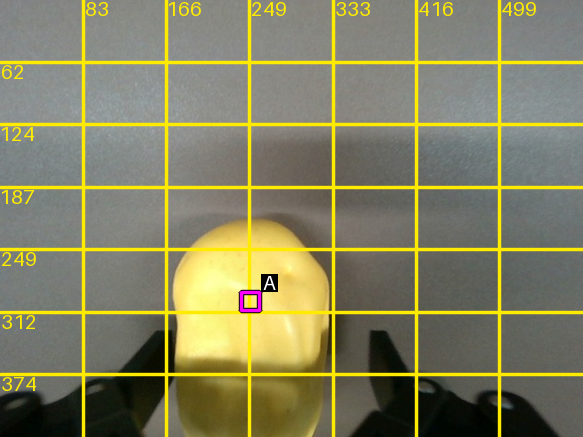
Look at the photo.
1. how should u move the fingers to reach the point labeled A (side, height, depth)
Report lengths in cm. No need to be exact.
The point labeled A is 0 cm to the left, 4 cm up and 4 cm back.
